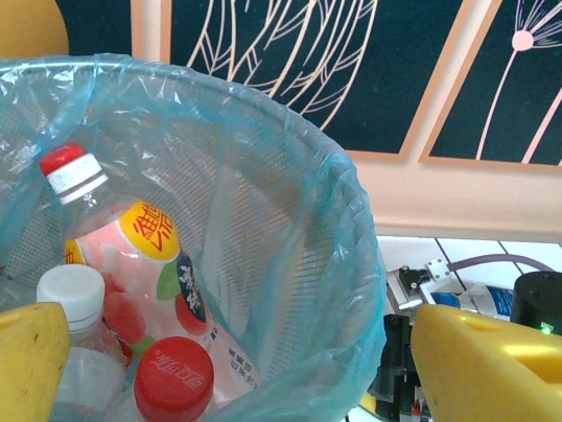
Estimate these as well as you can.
Prompt: The bin at (290, 234) sideways from the fingers: how far in millimeters? No need to be exact. Answer in JSON. Use signs: + is right.
Response: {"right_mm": 31}

Prompt: Determine the axial distance between the fingertips and the bin at (290, 234). Give it in millimeters. No need to be exact. Answer in JSON.
Response: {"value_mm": 133}

